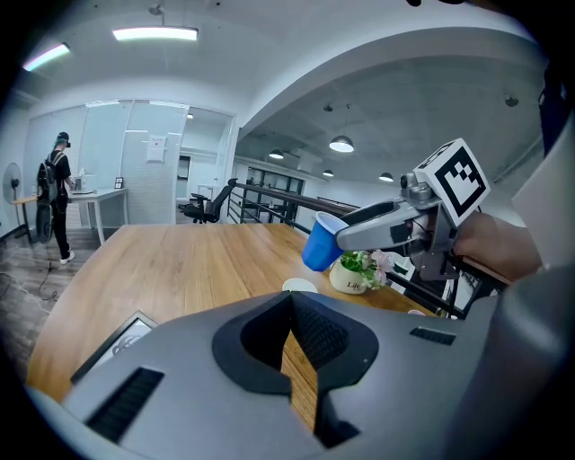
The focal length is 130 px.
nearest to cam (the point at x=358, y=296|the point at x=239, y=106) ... The point at x=358, y=296
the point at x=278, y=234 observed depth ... 786 millimeters
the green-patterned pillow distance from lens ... Can't see any green-patterned pillow
